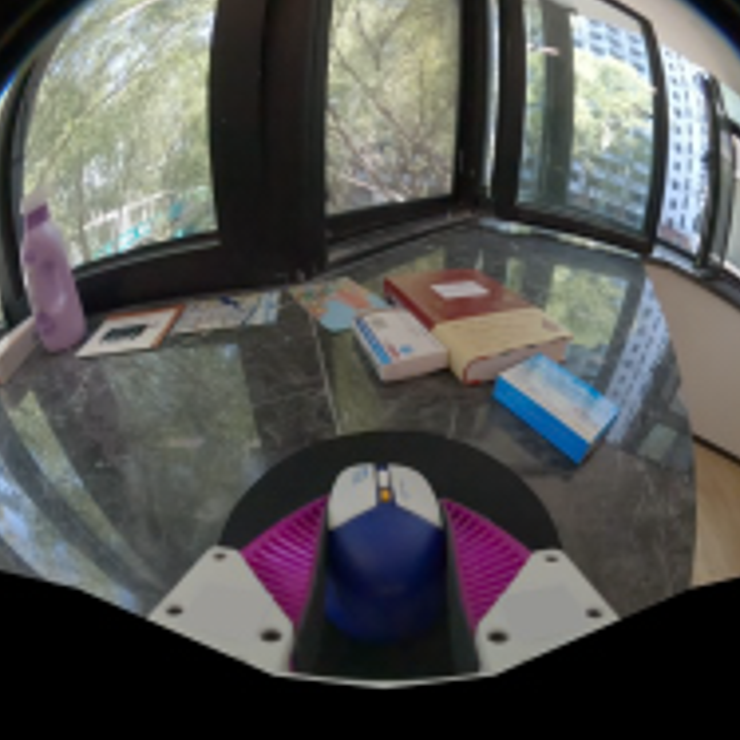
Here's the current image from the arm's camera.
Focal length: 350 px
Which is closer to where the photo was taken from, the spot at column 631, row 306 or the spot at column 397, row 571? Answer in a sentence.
The nearer to the camera, of the spot at column 631, row 306 and the spot at column 397, row 571, is the spot at column 397, row 571.
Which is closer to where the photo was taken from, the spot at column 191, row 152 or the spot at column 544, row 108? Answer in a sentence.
The nearer to the camera, of the spot at column 191, row 152 and the spot at column 544, row 108, is the spot at column 191, row 152.
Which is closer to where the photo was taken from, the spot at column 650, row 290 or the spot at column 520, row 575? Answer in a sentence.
The nearer to the camera, of the spot at column 650, row 290 and the spot at column 520, row 575, is the spot at column 520, row 575.
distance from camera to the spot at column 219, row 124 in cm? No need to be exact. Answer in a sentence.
In camera coordinates, the spot at column 219, row 124 has a depth of 33 cm.
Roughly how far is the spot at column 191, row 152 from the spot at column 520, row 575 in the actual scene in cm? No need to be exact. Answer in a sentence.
The spot at column 191, row 152 and the spot at column 520, row 575 are 60 cm apart.
